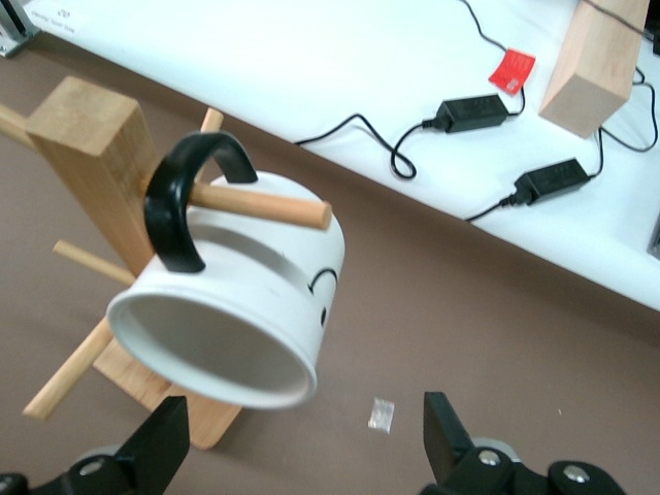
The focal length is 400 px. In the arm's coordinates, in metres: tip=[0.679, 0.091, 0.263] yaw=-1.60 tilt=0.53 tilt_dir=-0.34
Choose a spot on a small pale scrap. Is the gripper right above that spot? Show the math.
Small pale scrap: pixel (384, 407)
Spot straight below the gripper: (304, 405)
Gap right in the image: about 0.112 m
Gap up in the image: about 0.010 m
Image right, in the arm's axes = (cos(yaw), sin(yaw)) = (cos(-1.60), sin(-1.60)) = (-0.029, -1.000)
Image up, in the arm's axes = (-sin(yaw), cos(yaw)) = (1.000, -0.029)
Move = gap right * image right + gap up * image up = 0.112 * (-0.029, -1.000) + 0.010 * (1.000, -0.029) = (0.007, -0.112) m
Target = tip + move = (0.679, 0.091) + (0.007, -0.112) = (0.686, -0.021) m
Length of the move = sqrt(0.007^2 + (-0.112)^2) = 0.112 m
Lined up (within 0.02 m)? 0.112 >= 0.02, so no
